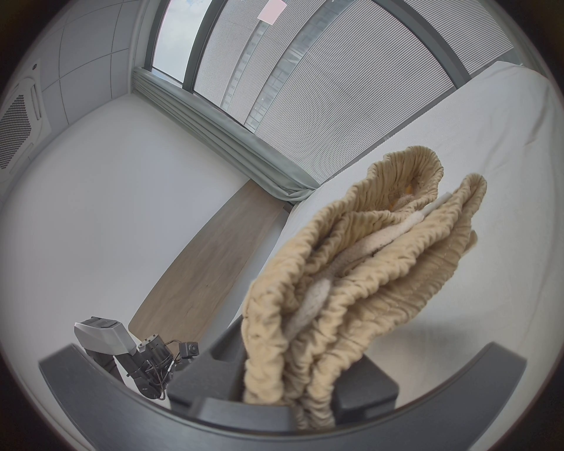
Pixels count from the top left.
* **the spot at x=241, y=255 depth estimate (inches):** 40.1
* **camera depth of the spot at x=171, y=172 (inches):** 40.0
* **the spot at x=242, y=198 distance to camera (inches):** 47.3
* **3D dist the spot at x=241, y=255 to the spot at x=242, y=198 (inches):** 18.2
